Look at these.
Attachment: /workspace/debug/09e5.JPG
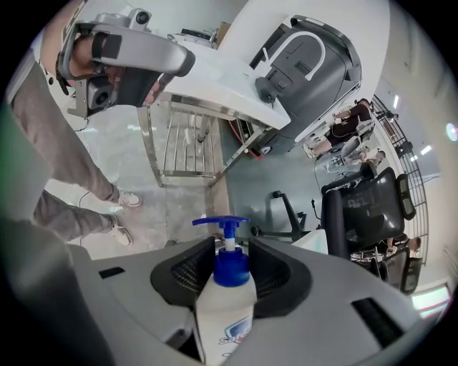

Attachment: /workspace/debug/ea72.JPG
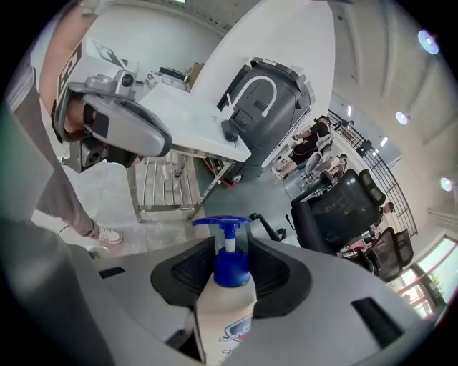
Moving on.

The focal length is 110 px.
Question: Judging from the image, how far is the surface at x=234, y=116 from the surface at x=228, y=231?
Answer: roughly 93.0 cm

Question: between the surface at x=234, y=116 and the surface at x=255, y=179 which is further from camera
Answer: the surface at x=255, y=179

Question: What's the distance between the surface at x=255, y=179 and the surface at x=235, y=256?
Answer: roughly 148.2 cm

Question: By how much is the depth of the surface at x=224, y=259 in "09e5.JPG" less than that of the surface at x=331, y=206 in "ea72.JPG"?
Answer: 61.1 cm

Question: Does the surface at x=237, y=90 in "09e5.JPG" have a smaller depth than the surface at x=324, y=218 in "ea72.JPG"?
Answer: yep

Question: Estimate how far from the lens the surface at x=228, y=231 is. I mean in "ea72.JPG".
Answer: roughly 9.8 cm

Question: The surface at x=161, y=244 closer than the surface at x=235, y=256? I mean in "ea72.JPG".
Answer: nope

